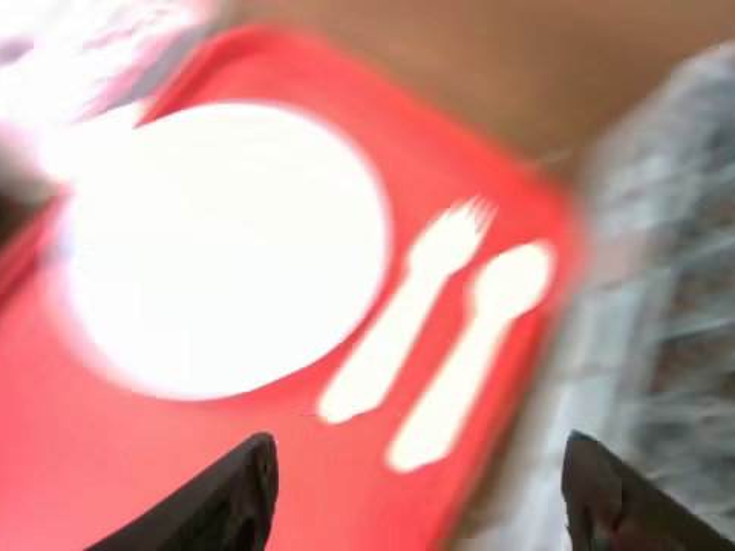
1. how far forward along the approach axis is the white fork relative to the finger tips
21.1 cm.
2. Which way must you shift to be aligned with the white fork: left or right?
Left.
